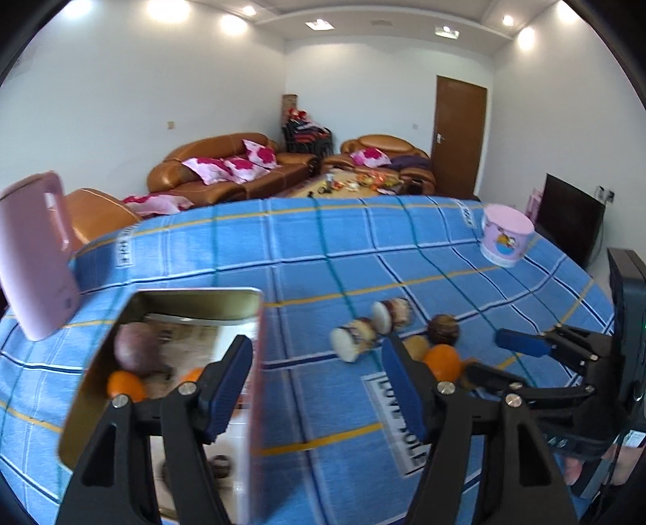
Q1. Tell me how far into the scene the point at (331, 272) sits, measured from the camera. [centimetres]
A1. 32.4 centimetres

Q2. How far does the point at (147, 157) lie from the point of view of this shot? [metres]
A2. 1.790 metres

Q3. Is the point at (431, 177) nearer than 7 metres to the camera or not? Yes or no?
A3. Yes

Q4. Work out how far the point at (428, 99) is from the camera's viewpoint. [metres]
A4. 2.909 metres

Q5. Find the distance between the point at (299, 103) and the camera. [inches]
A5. 141.4 inches

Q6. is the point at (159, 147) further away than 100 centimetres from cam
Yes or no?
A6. Yes

